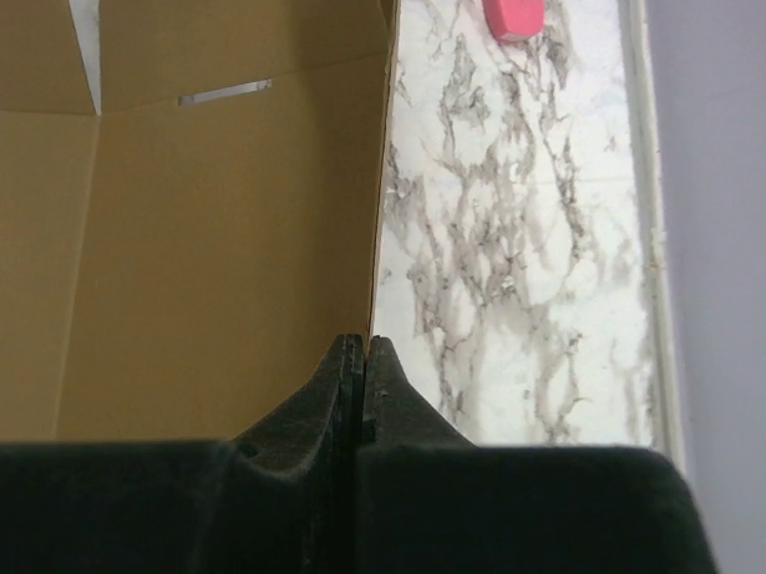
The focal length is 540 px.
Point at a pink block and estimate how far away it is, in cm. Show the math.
Position in the image: (524, 16)
Endpoints: (485, 9), (543, 9)
Span in pixels = 543 - 485 = 58 px
Real span: about 4.5 cm
Depth = focal length * real span / span in pixels = 540 * 4.5 / 58 = 41.9 cm
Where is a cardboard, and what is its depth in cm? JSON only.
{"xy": [117, 257], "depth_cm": 23.6}
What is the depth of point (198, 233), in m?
0.22
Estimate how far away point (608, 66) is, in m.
0.47
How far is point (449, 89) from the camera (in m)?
0.41
